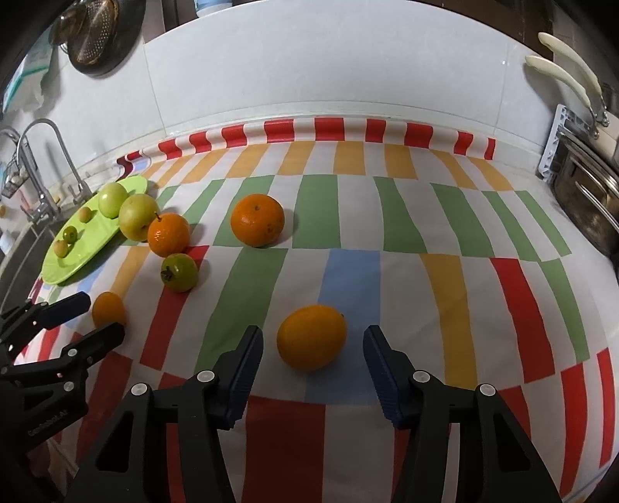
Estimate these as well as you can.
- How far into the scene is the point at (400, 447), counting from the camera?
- 9.1 cm
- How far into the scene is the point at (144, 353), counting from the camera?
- 12.9 cm
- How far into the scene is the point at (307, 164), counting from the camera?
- 27.4 cm
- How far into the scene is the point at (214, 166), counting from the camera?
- 29.7 cm
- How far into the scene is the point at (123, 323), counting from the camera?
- 13.9 cm
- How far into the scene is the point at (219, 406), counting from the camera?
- 6.4 cm
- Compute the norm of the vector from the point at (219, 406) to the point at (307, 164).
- 27.2 cm
